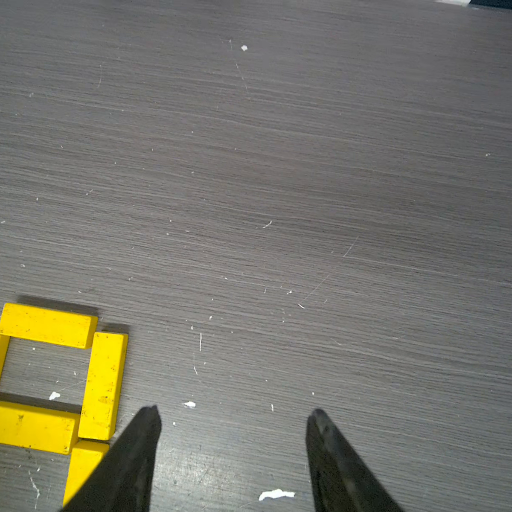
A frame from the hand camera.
1. What's the minimum gripper opening that fits around the yellow bar at 100,402? A rough figure will do.
33 mm
2. Compute the depth of the yellow bar at 100,402 in camera coordinates. A rough figure will do.
275 mm
